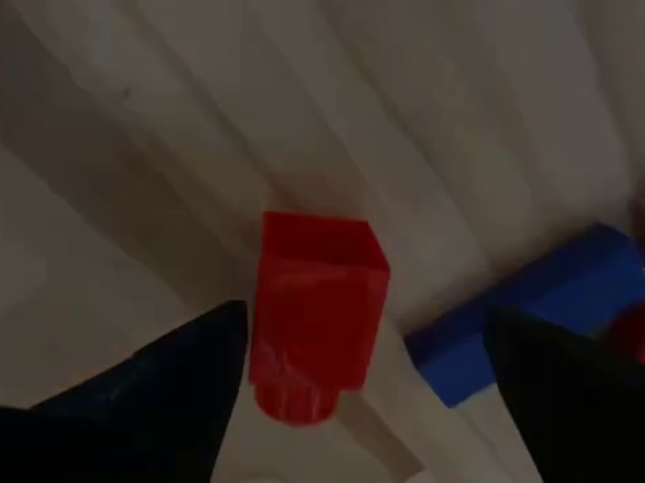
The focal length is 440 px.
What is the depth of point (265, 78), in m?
0.114
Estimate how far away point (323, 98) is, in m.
0.118
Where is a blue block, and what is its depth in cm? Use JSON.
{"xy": [577, 286], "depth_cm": 13.6}
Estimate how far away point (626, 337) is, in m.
0.154
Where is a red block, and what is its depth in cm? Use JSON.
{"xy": [323, 263], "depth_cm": 10.3}
